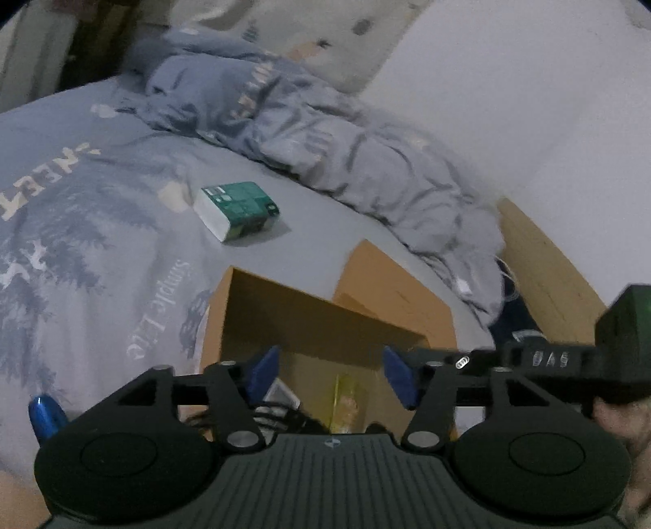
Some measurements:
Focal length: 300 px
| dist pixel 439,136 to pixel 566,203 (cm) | 68.2 |
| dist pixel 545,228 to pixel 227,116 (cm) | 135.8 |
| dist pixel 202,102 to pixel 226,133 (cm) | 10.7 |
